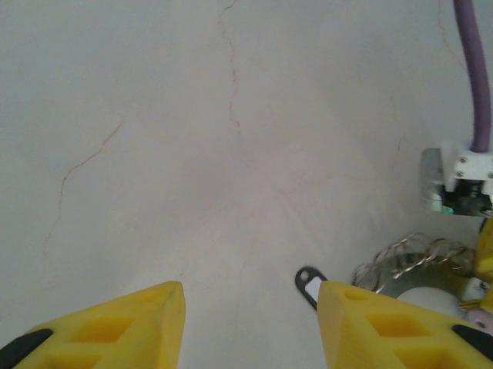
As seen in the photo, which lies farther from the camera: the spot at pixel (459, 43) or the counter at (193, 154)?
(A) the counter at (193, 154) (B) the spot at pixel (459, 43)

B

From the camera, how far is the spot at pixel (190, 108)?
(A) 4.6 cm (B) 15.6 cm (C) 28.8 cm (D) 8.5 cm

C

The spot at pixel (263, 149) or the spot at pixel (446, 178), farther from camera?
(A) the spot at pixel (263, 149) (B) the spot at pixel (446, 178)

A

